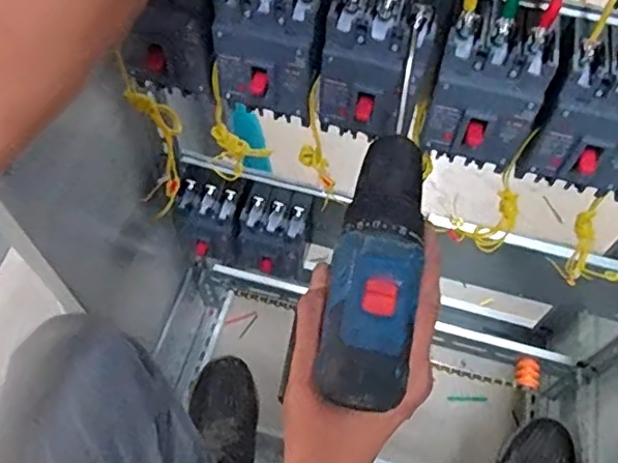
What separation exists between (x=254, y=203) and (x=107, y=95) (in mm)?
203

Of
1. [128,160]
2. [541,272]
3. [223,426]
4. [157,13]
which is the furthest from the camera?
[223,426]

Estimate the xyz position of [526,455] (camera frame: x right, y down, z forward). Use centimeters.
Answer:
(32.0, 32.5, 91.0)

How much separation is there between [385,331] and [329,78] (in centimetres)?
21.5

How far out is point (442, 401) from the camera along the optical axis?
3.996 feet

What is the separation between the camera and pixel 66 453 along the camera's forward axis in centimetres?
50.0

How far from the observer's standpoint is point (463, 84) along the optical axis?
16.30 inches

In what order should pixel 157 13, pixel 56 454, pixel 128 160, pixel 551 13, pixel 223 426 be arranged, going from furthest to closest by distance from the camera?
1. pixel 223 426
2. pixel 128 160
3. pixel 56 454
4. pixel 157 13
5. pixel 551 13

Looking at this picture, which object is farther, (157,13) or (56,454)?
(56,454)

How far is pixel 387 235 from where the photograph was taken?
321 mm

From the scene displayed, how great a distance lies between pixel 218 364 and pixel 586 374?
0.586 metres

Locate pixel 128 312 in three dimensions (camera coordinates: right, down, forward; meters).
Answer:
(-0.252, 0.110, 0.877)

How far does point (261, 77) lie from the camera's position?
1.487ft

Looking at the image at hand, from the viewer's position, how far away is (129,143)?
681 mm

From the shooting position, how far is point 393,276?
0.315m

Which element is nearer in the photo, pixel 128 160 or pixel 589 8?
pixel 589 8

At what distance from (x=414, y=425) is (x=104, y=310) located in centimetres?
69.6

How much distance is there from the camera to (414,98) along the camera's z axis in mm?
426

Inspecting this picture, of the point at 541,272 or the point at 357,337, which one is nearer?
the point at 357,337

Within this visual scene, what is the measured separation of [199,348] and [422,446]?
48.1 centimetres

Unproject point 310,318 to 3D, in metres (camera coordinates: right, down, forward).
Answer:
(0.001, 0.049, 0.357)

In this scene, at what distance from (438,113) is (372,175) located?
12.2cm

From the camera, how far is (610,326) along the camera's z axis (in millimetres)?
950
